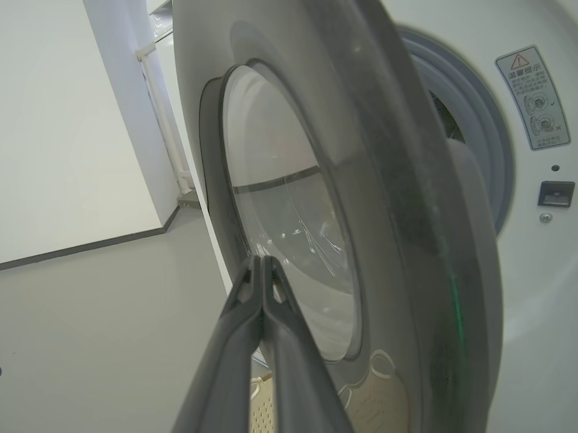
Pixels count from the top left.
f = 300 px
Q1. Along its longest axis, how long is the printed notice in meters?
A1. 0.078 meters

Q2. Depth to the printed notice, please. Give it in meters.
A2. 0.213 meters

